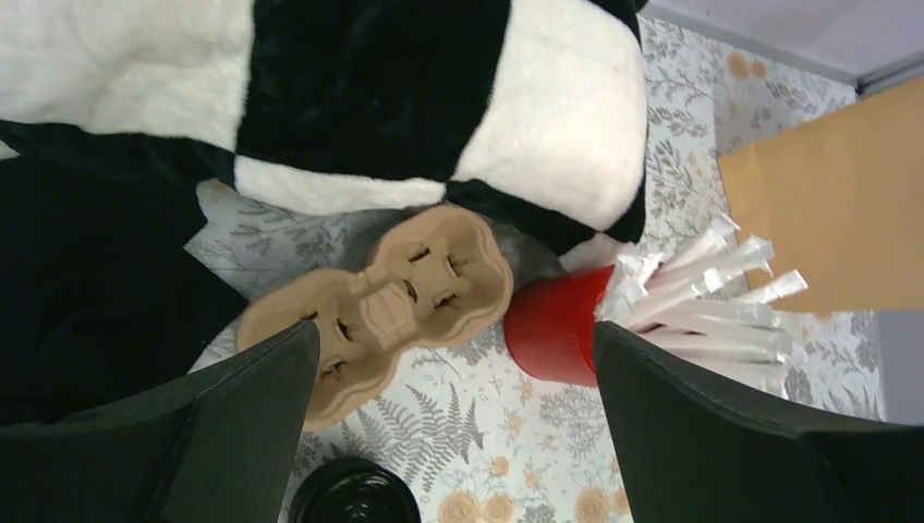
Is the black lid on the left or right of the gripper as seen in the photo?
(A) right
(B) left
B
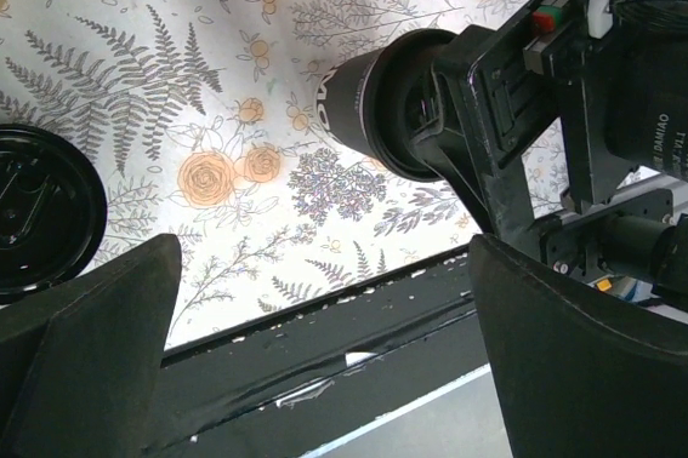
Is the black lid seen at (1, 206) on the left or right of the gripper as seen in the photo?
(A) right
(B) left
B
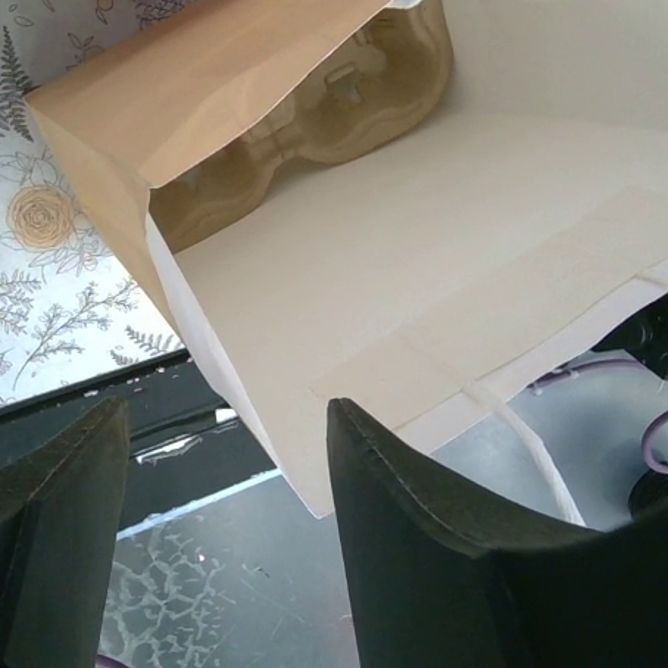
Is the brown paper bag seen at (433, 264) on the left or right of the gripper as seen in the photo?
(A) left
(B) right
B
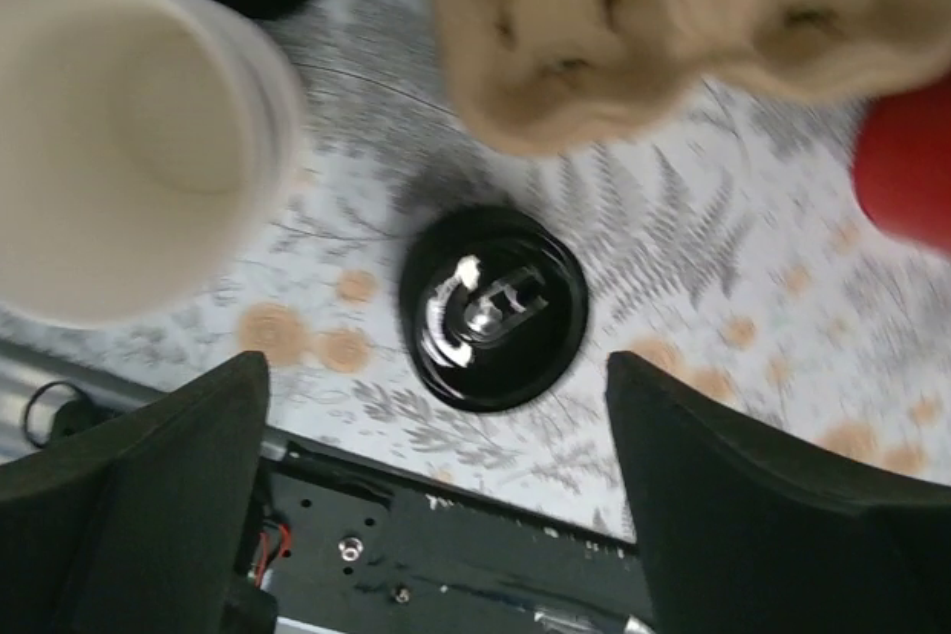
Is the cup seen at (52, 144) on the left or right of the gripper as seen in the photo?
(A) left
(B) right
A
